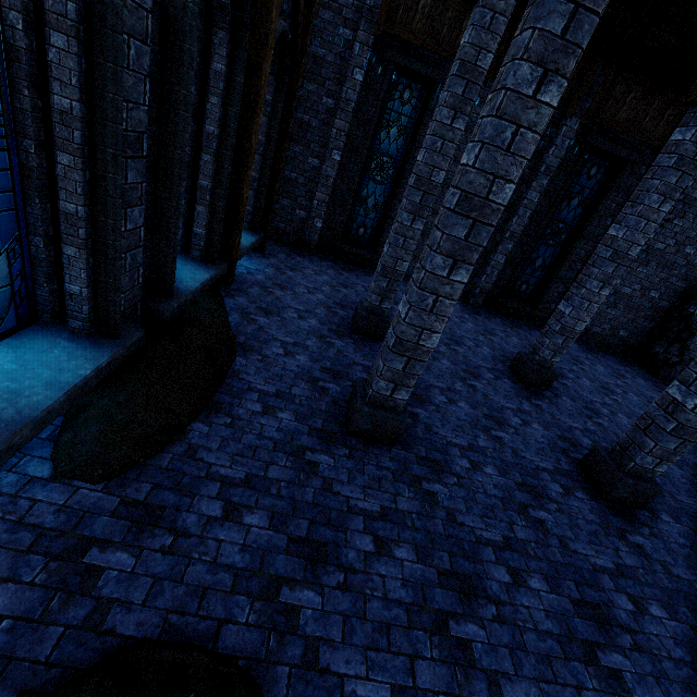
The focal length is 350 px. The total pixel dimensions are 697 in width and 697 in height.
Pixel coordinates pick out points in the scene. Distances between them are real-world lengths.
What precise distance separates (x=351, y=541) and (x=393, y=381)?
1.82 m

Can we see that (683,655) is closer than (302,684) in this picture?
No

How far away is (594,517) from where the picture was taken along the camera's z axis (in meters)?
4.82

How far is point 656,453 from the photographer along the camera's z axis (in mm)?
4832

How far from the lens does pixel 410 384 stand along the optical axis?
4340mm

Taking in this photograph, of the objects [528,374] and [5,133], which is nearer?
[5,133]

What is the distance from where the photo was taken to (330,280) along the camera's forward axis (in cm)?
973

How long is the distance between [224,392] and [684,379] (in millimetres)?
6125

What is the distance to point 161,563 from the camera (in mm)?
2738

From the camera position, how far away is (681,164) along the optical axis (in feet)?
19.1

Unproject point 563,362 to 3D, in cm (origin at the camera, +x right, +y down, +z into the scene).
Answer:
(628, 40, 1017)

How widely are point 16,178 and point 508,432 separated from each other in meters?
6.90

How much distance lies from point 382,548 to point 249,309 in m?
4.85

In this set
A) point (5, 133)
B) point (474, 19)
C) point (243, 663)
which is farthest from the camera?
point (474, 19)

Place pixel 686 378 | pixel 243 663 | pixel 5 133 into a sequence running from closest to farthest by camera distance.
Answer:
pixel 243 663 → pixel 5 133 → pixel 686 378

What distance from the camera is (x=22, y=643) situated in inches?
84.7

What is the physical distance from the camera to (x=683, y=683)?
325cm

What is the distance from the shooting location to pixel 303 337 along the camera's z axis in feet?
21.4

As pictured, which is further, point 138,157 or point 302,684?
point 138,157

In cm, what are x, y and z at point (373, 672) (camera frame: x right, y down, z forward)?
(18, 240, 258)

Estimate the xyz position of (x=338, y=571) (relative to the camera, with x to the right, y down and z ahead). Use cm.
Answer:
(-9, 199, 312)

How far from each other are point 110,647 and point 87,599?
37cm

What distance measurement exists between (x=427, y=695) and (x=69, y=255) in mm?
4733
